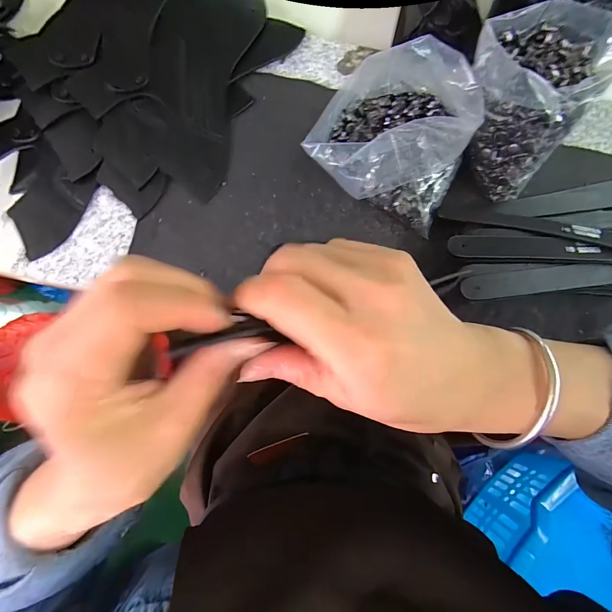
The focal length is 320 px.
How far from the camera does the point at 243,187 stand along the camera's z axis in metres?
0.292

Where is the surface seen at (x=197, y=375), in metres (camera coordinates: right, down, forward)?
(-0.042, 0.027, 0.125)

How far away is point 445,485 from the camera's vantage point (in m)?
0.351

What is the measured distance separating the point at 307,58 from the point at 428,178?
0.588 ft

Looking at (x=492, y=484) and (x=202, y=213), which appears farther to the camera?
(x=492, y=484)

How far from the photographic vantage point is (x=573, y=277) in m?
0.272

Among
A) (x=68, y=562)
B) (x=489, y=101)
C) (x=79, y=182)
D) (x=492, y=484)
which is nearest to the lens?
(x=68, y=562)

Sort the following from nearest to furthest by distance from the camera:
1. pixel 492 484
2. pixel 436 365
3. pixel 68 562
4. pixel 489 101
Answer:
pixel 436 365
pixel 68 562
pixel 489 101
pixel 492 484

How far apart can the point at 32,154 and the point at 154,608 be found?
14.22 inches

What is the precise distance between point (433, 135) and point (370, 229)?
0.087 metres

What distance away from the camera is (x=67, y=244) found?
27.7cm

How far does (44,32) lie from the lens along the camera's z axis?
28.6 centimetres

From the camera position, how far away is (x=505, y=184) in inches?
11.30

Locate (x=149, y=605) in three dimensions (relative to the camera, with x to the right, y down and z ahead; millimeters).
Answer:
(-83, 159, 170)

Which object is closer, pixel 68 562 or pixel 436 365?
pixel 436 365

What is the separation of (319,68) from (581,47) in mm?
217

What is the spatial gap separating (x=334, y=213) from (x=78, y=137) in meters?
0.230

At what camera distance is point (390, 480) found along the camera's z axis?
28.9 centimetres

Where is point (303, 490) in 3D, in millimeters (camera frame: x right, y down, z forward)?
(-2, 154, 269)

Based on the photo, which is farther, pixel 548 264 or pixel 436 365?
pixel 548 264

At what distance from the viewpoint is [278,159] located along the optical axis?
29.8 centimetres

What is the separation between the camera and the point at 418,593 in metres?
0.160

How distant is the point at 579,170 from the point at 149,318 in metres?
0.406
